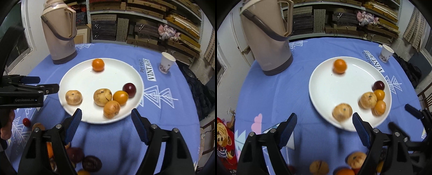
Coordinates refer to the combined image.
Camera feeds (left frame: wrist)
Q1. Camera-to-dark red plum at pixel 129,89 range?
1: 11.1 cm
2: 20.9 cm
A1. 2

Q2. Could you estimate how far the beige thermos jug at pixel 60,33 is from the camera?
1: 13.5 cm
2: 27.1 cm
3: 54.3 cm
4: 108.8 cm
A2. 2

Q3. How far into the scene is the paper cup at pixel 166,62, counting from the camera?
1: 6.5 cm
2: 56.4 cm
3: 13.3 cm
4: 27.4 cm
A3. 4

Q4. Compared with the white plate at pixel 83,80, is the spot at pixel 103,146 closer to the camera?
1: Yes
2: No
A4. 1

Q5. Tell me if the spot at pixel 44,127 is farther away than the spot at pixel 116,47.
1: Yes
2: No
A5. 2

